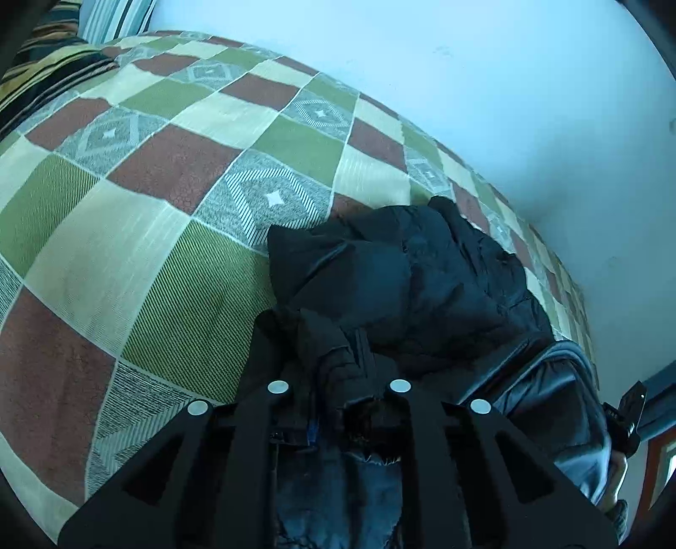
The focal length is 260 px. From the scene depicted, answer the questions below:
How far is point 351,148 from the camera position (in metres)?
0.340

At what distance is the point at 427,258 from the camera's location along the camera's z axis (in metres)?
0.260

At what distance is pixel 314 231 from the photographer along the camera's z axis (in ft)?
0.697

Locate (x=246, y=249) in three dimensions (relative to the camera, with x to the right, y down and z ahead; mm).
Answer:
(-71, -18, 192)

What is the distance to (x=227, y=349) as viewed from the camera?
0.491 feet

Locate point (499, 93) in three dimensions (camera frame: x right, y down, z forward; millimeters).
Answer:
(416, -466, 459)

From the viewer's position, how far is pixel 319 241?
0.197 meters

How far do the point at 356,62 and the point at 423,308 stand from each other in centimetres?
60.1

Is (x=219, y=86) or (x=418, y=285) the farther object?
(x=219, y=86)

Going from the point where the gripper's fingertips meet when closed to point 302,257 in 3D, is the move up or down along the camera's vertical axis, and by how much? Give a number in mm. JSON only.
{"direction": "up", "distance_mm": 46}

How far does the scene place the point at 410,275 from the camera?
0.218 meters

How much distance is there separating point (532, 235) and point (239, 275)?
80.7cm

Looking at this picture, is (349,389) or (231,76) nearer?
(349,389)

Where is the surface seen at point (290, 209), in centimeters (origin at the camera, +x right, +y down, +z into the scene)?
(-4.4, -5.8, 23.2)

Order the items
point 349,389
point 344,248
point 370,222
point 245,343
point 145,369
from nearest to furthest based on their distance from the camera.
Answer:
point 349,389
point 145,369
point 245,343
point 344,248
point 370,222

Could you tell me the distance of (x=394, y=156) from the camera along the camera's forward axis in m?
0.388

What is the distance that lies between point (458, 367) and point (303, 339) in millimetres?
123

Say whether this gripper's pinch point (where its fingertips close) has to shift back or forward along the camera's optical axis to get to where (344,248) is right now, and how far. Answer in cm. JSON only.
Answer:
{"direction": "forward", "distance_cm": 6.9}

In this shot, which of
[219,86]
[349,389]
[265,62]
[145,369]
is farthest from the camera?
[265,62]

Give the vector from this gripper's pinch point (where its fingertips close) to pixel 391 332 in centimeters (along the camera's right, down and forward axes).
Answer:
(3.8, 0.8, 5.6)

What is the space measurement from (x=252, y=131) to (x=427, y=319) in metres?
0.278

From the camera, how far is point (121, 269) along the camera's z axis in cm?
13.3

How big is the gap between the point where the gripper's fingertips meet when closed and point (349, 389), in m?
0.048

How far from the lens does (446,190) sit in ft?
1.361

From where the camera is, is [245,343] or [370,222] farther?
[370,222]

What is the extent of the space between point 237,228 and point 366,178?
0.187 m

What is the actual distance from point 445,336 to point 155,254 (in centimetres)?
23.1
